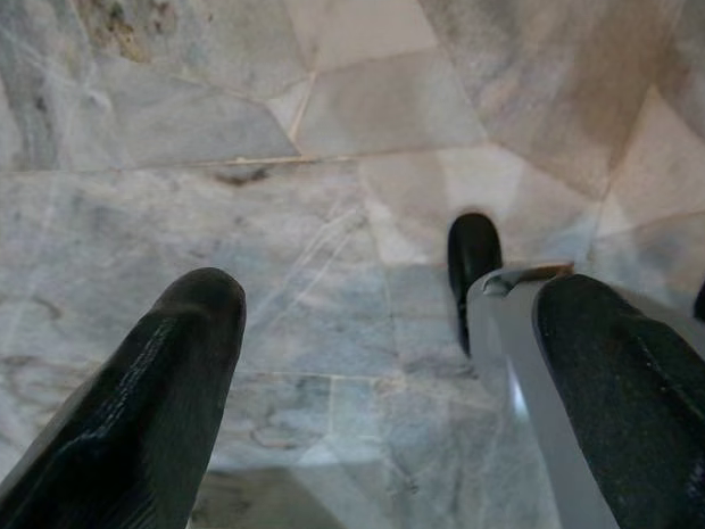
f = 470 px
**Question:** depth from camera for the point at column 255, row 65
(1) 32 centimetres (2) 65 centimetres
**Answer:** (2)

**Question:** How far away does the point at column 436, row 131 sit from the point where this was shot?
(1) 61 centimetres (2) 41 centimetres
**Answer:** (1)

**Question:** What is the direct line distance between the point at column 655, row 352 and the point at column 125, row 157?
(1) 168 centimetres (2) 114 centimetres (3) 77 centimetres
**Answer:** (3)

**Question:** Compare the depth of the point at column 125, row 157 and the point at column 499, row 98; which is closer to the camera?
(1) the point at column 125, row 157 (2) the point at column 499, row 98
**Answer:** (2)

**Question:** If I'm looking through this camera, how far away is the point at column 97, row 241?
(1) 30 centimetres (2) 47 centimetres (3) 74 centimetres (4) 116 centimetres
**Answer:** (3)

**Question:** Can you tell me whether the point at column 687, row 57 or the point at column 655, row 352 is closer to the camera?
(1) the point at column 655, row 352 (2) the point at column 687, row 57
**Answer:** (1)

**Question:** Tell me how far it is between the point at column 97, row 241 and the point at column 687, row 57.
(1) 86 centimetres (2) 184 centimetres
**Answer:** (1)

